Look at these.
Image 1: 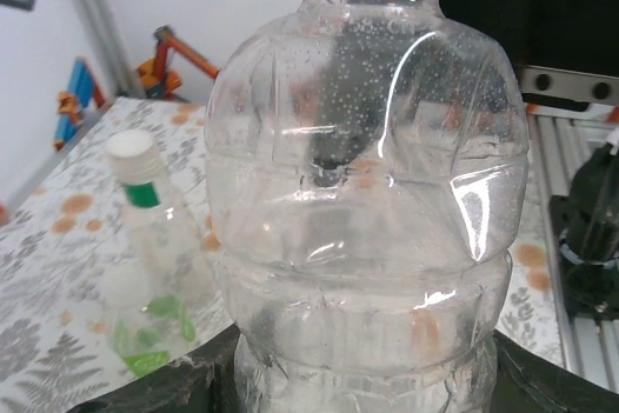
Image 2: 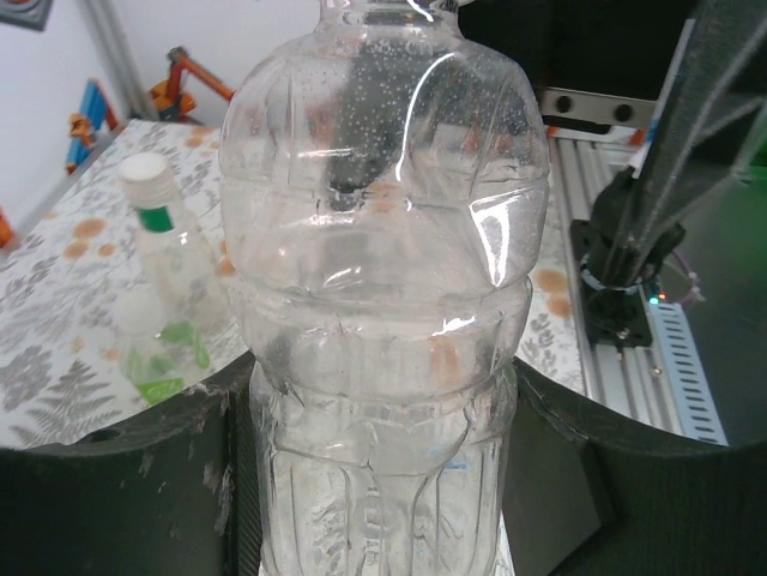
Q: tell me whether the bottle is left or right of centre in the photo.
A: left
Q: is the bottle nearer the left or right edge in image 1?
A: left
